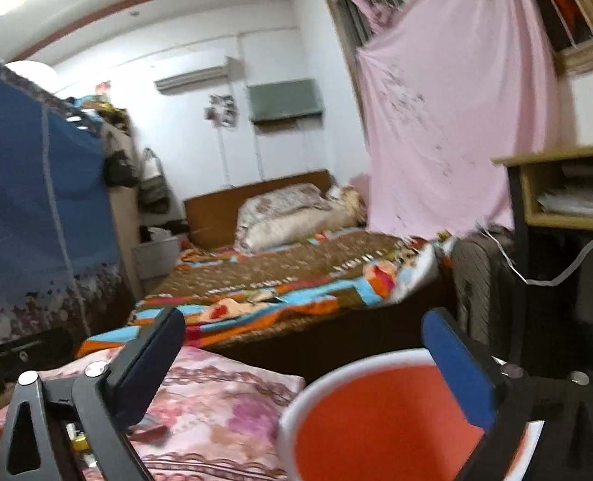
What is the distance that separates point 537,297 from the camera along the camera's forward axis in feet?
1.63

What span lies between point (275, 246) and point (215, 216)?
82.5cm

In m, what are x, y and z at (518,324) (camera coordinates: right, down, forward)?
(0.550, 0.219, 0.533)

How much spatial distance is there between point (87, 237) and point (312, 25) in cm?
265.7

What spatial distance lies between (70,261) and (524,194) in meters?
1.77

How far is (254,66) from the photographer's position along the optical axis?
2565mm

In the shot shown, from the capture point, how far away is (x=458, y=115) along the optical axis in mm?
984

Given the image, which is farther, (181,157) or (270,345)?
(181,157)

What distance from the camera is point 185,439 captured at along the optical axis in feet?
0.65

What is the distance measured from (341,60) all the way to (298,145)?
1.00m

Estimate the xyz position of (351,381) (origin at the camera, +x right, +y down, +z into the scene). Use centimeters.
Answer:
(7.1, 18.6, 33.9)

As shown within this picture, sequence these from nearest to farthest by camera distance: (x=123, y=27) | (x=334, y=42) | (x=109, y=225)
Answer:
(x=109, y=225)
(x=334, y=42)
(x=123, y=27)

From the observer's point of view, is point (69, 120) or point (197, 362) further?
point (69, 120)

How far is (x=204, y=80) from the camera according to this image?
2495 mm

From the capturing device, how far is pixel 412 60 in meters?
1.16

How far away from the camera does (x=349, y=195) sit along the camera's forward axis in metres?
2.27

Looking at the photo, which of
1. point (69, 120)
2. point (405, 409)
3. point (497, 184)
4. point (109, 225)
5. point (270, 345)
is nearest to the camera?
point (405, 409)

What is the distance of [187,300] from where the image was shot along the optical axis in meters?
1.03

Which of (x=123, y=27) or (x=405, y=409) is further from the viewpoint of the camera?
(x=123, y=27)

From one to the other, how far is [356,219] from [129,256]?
1842mm

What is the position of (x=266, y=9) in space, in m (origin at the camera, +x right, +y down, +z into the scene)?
(-0.363, -2.666, 2.500)

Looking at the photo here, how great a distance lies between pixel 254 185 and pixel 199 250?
785 millimetres

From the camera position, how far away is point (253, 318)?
75.7cm
